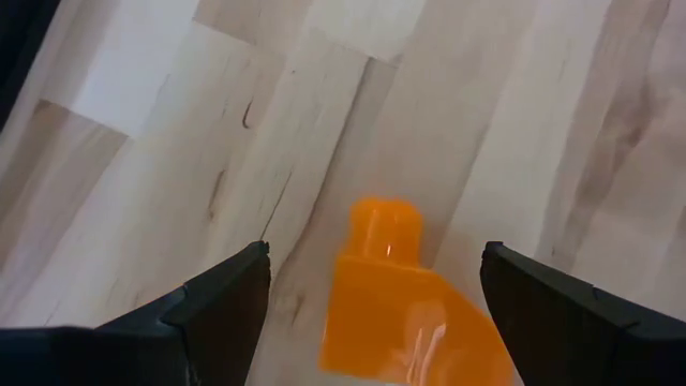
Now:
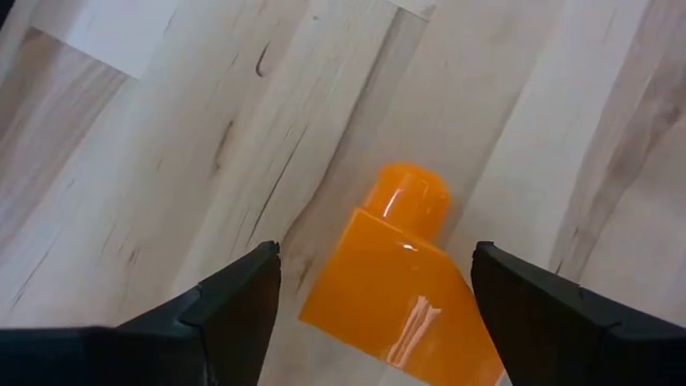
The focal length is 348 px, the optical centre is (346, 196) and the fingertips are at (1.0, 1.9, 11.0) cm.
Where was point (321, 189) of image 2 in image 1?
[309, 225]
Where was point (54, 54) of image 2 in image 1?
[61, 121]
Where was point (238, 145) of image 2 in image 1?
[229, 193]
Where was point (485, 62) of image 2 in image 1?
[452, 99]
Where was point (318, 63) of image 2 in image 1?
[299, 112]
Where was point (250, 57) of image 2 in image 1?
[236, 111]
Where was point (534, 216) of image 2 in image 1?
[512, 238]
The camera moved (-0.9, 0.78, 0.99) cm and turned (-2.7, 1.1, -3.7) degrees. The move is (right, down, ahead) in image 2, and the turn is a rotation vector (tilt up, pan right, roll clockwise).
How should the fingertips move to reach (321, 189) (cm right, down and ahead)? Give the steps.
Match in image 1: (309, 225)
Lens distortion: small
With the camera's turn undone = (309, 225) rotated by (2.7, -1.1, 3.7) degrees = (301, 206)
Disparity in x = 301 - 321 = -20 px
Pixels from centre = 301 - 346 = -45 px
Depth = (focal length * move right - pixels from centre * move ahead) / disparity = (348 * (-0.9) - (-45) * 0.99) / (-20) = (-313.2 - (-44.55)) / (-20) = -268.65 / (-20) = 13.4 cm
Right of the camera = (x - centre x) * depth / focal length = (321 - 346) * 13.4 / 348 = -1.0 cm
Down from the camera = (y - centre y) * depth / focal length = (189 - 196) * 13.4 / 348 = -0.3 cm
From the fingertips = (right, down, depth) - fingertips = (-1.0, -0.3, 13.4) - (1.0, 1.9, 11.0) = (-2.0, -2.2, 2.4) cm
Between the fingers? no
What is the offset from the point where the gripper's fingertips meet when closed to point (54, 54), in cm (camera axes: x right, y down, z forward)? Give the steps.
Match in image 1: (61, 121)
Lens distortion: small
With the camera's turn undone = (61, 121) rotated by (2.7, -1.1, 3.7) degrees = (52, 83)
Disparity in y = 83 - 54 = 29 px
Pixels from centre = 83 - 196 = -113 px
Depth = (focal length * move down - pixels from centre * move ahead) / disparity = (348 * 0.78 - (-113) * 0.99) / 29 = (271.44 - (-111.87)) / 29 = 383.31 / 29 = 13.2 cm
Right of the camera ≈ -11.2 cm
Down from the camera ≈ -5.5 cm
From the fingertips = (right, down, depth) - fingertips = (-11.2, -5.5, 13.2) - (1.0, 1.9, 11.0) = (-12.2, -7.4, 2.2) cm
Between the fingers? no
